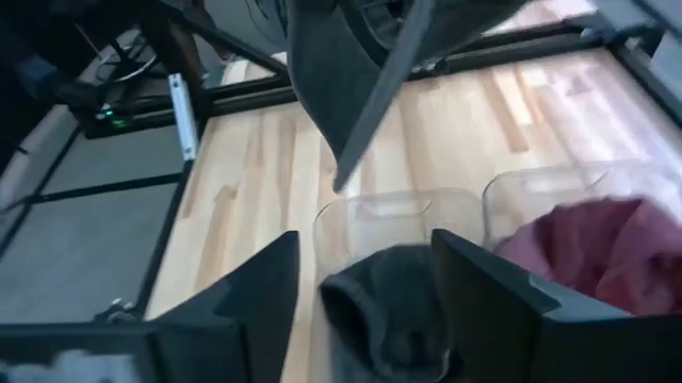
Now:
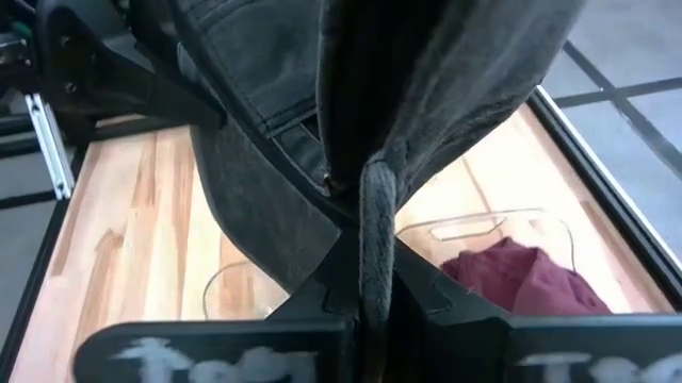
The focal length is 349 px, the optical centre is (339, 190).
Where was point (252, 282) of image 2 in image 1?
[347, 231]
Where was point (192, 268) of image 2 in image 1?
[293, 218]
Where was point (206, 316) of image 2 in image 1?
[305, 257]
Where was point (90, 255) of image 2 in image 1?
[210, 205]
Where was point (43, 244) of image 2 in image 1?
[175, 194]
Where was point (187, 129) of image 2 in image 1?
[290, 105]
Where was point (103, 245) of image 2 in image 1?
[220, 197]
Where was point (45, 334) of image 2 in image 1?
[178, 261]
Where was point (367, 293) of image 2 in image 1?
on the gripper
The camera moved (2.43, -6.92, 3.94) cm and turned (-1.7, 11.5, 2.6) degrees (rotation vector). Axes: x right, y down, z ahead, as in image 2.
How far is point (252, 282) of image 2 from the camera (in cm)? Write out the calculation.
Match in image 1: (347, 231)
Lens distortion: small
Corrected for the turn = (347, 231) rotated by (1.7, -11.5, -2.6) degrees = (278, 222)
Disparity in y = 222 - 282 = -60 px
Pixels from centre = 222 - 190 = 32 px
Depth = (focal length * move down - pixels from centre * move ahead) / disparity = (349 * (-6.92) - 32 * 3.94) / (-60) = (-2415.08 - 126.08) / (-60) = -2541.16 / (-60) = 42.4 cm
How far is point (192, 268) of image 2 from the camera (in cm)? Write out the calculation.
Match in image 1: (293, 218)
Lens distortion: small
Corrected for the turn = (293, 218) rotated by (1.7, -11.5, -2.6) degrees = (220, 212)
Disparity in y = 212 - 268 = -56 px
Pixels from centre = 212 - 190 = 22 px
Depth = (focal length * move down - pixels from centre * move ahead) / disparity = (349 * (-6.92) - 22 * 3.94) / (-56) = (-2415.08 - 86.68) / (-56) = -2501.76 / (-56) = 44.7 cm
